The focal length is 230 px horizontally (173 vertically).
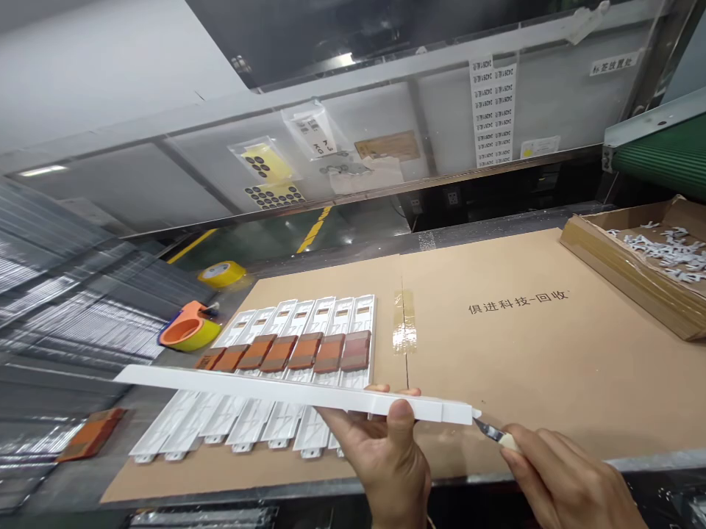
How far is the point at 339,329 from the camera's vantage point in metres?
0.51

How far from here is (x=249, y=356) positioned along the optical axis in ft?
1.78

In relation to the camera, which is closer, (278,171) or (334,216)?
(278,171)

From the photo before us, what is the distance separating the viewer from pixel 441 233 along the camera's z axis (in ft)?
2.23

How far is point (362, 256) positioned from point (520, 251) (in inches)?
17.74

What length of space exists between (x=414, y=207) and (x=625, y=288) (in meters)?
0.79

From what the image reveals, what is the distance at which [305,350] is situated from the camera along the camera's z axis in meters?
0.49

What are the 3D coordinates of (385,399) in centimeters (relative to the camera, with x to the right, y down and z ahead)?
(2.9, 15.8, 20.8)

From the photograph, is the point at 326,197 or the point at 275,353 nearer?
the point at 275,353

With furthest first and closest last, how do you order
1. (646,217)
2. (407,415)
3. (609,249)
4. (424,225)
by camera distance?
(424,225) → (646,217) → (609,249) → (407,415)

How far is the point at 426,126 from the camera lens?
1.658ft

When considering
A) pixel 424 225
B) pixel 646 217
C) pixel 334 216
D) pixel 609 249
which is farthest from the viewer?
pixel 334 216

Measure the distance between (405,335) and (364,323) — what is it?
0.10m

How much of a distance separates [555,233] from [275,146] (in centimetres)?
72.0

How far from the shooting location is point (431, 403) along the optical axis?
19.7 cm

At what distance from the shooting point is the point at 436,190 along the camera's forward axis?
0.88m

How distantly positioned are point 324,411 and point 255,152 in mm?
646

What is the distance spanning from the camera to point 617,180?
1.440ft

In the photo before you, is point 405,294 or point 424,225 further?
point 424,225

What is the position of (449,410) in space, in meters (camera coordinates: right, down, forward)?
(0.083, 0.171, 0.190)

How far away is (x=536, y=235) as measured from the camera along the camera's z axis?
497 millimetres

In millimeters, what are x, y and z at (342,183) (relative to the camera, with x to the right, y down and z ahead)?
(-20, -283, 649)

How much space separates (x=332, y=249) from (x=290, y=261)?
0.484ft
